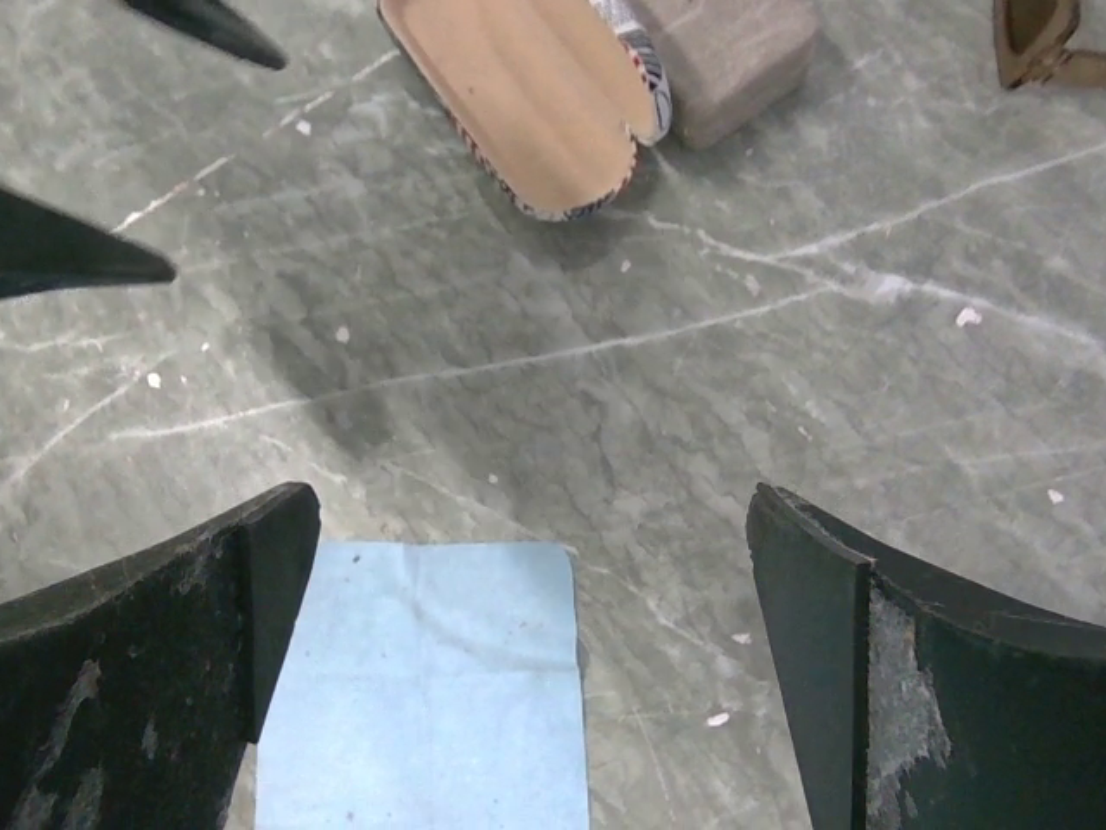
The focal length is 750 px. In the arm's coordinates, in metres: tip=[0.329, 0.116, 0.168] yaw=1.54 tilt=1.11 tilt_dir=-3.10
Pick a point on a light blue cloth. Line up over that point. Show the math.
Light blue cloth: pixel (425, 734)
Going straight down, the gripper lands at: (604, 550)
Gap right in the image ≈ -0.073 m
Gap up in the image ≈ -0.071 m
Image right, in the arm's axes = (cos(yaw), sin(yaw)) = (cos(1.54), sin(1.54)) = (0.031, 1.000)
Image up, in the arm's axes = (-sin(yaw), cos(yaw)) = (-1.000, 0.031)
Move = gap right * image right + gap up * image up = -0.073 * (0.031, 1.000) + (-0.071) * (-1.000, 0.031) = (0.069, -0.075) m
Goal = tip + move = (0.329, 0.116) + (0.069, -0.075) = (0.398, 0.041) m
Distance to move = sqrt(0.069^2 + (-0.075)^2) = 0.102 m
Lined up before moving (within 0.02 m)? 0.102 >= 0.02, so no
